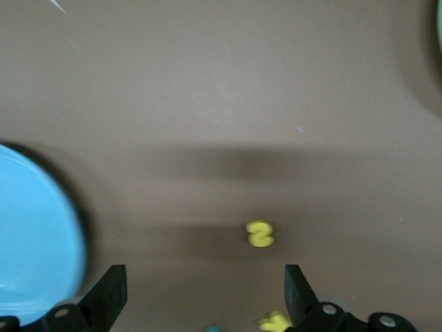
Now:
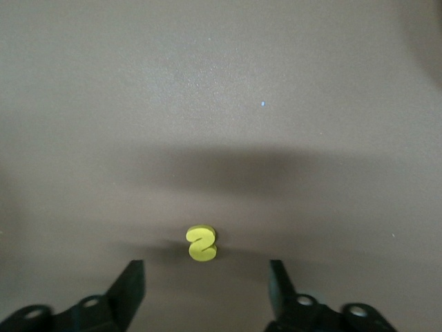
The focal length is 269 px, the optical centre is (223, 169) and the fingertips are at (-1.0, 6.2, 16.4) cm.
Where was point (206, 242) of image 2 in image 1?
[265, 233]
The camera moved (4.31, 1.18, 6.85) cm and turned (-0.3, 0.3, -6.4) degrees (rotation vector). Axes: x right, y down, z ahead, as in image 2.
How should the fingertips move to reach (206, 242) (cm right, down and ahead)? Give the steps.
In image 1: (265, 233)
Lens distortion: small
With the camera's turn undone = (265, 233) rotated by (0.3, -0.3, 6.4) degrees = (256, 236)
Disparity in x = 256 - 206 = 50 px
Pixels from centre = 256 - 223 = 33 px
Depth = (focal length * move right - pixels from centre * move ahead) / disparity = (269 * 4.31 - 33 * 6.85) / 50 = (1159.39 - 226.05) / 50 = 933.34 / 50 = 18.7 cm
Right of the camera = (x - centre x) * depth / focal length = (206 - 223) * 18.7 / 269 = -1.2 cm
Down from the camera = (y - centre y) * depth / focal length = (242 - 169) * 18.7 / 269 = 5.1 cm
Offset = (right, down, depth) - fingertips = (-1.2, 5.1, 18.7) - (-1.0, 6.2, 16.4) = (-0.2, -1.1, 2.3) cm
Would the fingertips close on that exact spot? no
